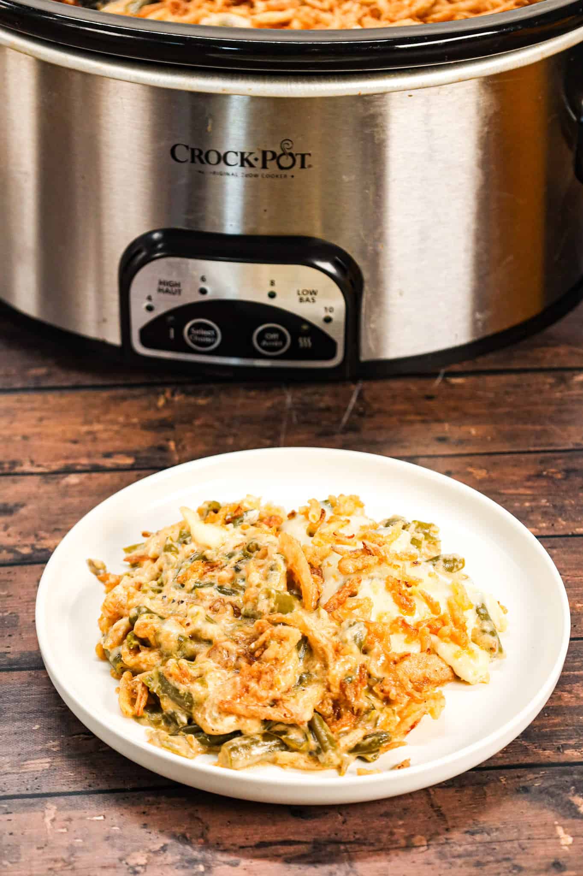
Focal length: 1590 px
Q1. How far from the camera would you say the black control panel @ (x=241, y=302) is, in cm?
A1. Approximately 83.9 cm.

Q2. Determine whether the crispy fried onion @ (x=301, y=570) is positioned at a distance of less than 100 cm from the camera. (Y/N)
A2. Y.

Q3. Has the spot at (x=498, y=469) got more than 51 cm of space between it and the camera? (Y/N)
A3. Y.

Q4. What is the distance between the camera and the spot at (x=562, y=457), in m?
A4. Approximately 0.846 m.

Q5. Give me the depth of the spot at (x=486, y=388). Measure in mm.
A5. Approximately 911 mm.

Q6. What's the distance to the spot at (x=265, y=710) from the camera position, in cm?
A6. Approximately 61.0 cm.

